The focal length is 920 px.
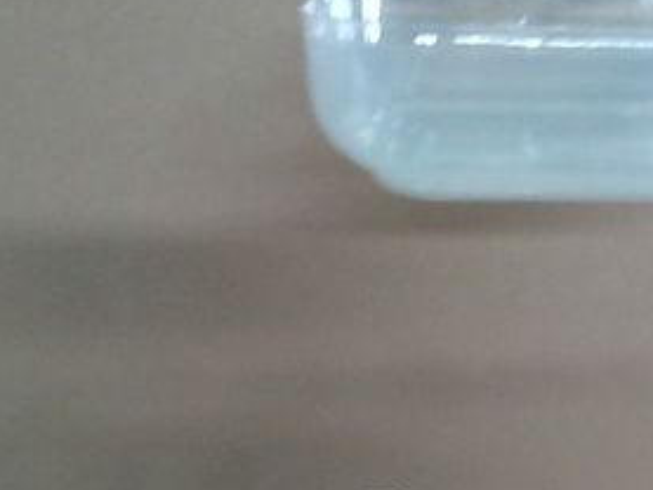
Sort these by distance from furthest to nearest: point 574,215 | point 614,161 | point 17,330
point 17,330 → point 574,215 → point 614,161

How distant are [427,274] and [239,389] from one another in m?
0.07

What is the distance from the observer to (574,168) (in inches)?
6.61

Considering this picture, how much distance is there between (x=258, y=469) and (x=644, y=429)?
0.12 metres

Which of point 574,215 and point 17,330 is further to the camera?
point 17,330

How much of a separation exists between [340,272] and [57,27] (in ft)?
0.35

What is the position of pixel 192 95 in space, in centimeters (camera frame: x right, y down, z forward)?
(-3.7, -4.3, 26.6)

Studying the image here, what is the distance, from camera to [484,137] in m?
0.17

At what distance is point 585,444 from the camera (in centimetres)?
27.9

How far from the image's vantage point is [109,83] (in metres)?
0.27

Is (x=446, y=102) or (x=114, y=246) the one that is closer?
(x=446, y=102)

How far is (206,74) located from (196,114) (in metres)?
0.01

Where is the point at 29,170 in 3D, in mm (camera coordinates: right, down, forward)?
(-84, -22, 275)

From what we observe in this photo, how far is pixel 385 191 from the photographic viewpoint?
0.27 meters

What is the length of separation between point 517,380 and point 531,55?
125mm

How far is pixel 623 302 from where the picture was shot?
269 mm

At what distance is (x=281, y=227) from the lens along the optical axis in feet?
0.89

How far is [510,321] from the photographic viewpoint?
27.3cm

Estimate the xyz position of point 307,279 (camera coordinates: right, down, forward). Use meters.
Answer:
(-0.005, 0.010, 0.275)

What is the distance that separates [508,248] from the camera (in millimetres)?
268

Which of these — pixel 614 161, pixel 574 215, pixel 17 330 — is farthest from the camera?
pixel 17 330

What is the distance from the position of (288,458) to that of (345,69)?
0.15 m

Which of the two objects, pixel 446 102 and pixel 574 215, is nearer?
pixel 446 102
